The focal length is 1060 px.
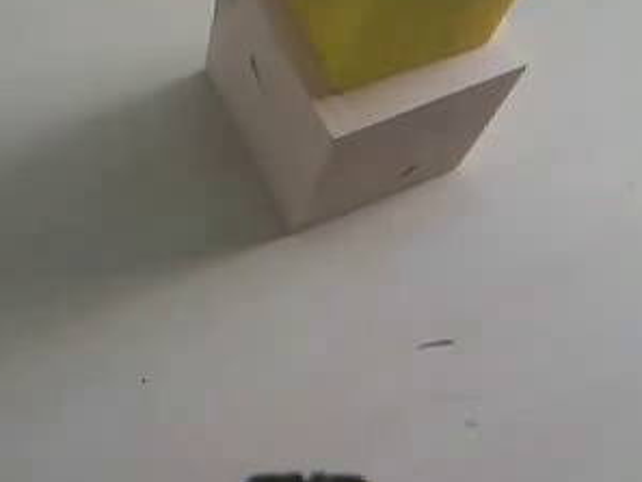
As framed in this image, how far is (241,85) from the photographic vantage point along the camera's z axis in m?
0.400

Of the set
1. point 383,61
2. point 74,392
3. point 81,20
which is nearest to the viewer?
point 383,61

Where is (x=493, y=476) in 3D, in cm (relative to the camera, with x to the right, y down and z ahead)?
(6.3, 8.6, 38.7)

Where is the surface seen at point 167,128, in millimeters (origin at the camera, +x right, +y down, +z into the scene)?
(-61, -44, 420)

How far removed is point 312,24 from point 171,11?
0.118 metres

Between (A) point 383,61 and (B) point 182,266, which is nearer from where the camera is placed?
(A) point 383,61

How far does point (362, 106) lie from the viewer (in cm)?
34.6

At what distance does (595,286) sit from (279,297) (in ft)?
0.419

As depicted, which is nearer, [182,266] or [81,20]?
[182,266]

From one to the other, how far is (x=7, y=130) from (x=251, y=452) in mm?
155

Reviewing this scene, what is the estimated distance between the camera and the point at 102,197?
40.3 cm

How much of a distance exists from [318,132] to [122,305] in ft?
0.330

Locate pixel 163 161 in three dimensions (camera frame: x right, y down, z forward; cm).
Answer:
(-6.1, -3.1, 41.4)

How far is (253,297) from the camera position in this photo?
0.398m

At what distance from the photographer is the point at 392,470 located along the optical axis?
1.250 ft

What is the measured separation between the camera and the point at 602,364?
41.3 centimetres

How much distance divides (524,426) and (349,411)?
0.219 feet

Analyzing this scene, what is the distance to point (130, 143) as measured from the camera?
1.360 feet

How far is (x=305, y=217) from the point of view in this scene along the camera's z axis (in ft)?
1.307

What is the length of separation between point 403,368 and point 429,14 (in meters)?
0.138

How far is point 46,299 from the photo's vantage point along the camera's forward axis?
38.3cm

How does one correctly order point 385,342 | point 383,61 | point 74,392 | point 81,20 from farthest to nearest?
point 81,20, point 385,342, point 74,392, point 383,61

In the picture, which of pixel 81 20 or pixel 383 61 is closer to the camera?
pixel 383 61
